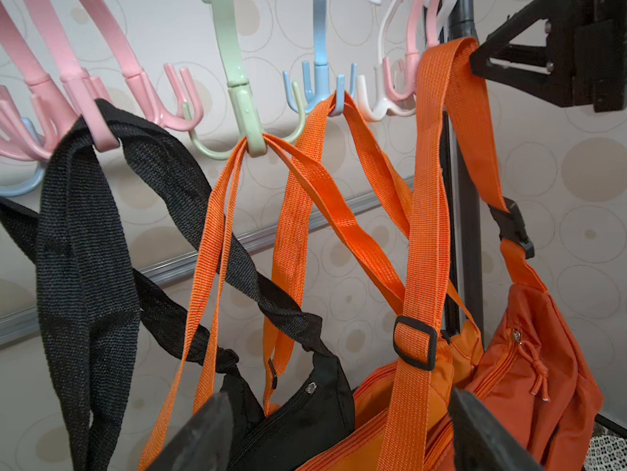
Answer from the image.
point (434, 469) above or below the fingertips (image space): Below.
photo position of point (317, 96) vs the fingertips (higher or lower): Higher.
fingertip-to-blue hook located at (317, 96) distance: 224 mm.
